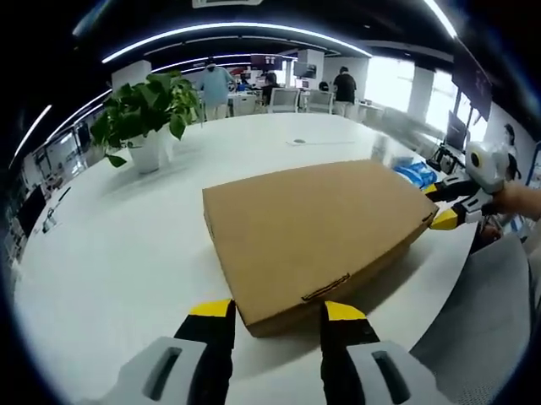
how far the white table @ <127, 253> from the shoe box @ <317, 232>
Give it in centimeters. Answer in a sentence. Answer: The Euclidean distance from the white table @ <127, 253> to the shoe box @ <317, 232> measures 30.5 cm.
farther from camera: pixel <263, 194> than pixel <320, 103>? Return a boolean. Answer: False
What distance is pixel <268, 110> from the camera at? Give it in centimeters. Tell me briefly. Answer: In camera coordinates, pixel <268, 110> has a depth of 226.2 cm.
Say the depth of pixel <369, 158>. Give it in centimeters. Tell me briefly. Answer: Measured from the camera, pixel <369, 158> is 52.0 cm away.
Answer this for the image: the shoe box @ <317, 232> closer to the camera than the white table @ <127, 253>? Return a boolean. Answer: True
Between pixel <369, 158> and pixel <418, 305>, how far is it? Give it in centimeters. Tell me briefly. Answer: Straight-line distance, pixel <418, 305> to pixel <369, 158>: 49.2 cm.
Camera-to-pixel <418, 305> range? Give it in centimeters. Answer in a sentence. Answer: From the viewpoint of this photo, pixel <418, 305> is 17.4 cm away.
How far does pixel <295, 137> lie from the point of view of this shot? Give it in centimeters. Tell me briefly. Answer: Pixel <295, 137> sits 60.5 cm from the camera.
